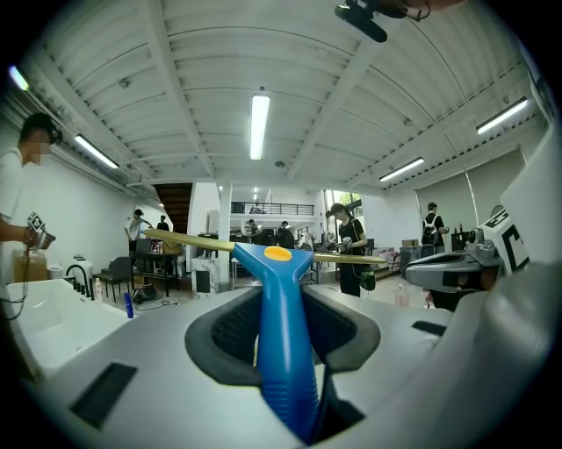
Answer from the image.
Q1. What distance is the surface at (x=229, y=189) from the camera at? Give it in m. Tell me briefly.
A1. Roughly 3.29 m.

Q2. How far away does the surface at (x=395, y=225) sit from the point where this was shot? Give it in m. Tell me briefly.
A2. Looks like 3.88 m.

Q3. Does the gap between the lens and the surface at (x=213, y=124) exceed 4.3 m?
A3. No.

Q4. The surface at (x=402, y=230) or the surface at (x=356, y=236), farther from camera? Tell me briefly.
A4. That would be the surface at (x=402, y=230).

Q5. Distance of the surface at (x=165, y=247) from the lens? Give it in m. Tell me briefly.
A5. Close to 2.69 m.

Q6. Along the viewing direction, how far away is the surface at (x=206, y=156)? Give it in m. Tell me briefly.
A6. It's about 2.55 m away.

